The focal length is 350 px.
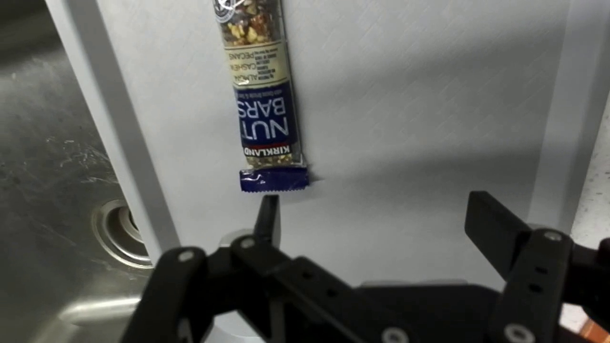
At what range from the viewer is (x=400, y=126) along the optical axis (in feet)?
0.733

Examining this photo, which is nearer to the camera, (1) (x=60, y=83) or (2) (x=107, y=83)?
(2) (x=107, y=83)

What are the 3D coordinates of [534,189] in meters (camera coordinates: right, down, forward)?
(0.152, 0.015, 0.233)

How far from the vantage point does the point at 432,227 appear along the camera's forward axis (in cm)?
25.6

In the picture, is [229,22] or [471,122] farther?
[471,122]

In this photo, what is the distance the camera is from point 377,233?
26.3 centimetres

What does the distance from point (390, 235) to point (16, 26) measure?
15.59 inches

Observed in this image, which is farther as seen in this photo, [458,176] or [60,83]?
[60,83]

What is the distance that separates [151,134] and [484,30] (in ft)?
0.724

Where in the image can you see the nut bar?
(264, 104)

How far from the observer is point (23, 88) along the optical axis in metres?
0.392

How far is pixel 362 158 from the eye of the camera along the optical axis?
237mm

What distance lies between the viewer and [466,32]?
195 mm

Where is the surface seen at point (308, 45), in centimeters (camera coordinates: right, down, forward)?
(0.0, -7.2, 20.7)

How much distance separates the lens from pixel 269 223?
0.130 metres

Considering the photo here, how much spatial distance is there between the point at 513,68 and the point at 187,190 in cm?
23.1

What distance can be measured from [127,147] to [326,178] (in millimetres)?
139

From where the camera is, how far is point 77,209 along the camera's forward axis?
0.472 m
